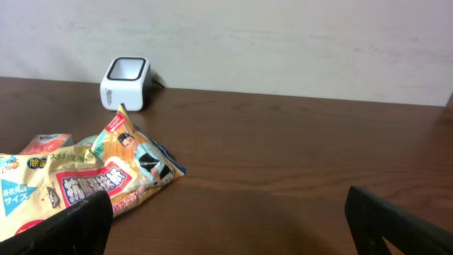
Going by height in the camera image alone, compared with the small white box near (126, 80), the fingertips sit lower.
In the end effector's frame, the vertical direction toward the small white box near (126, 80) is down.
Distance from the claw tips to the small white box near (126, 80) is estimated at 0.45m.
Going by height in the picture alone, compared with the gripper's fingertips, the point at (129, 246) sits lower.
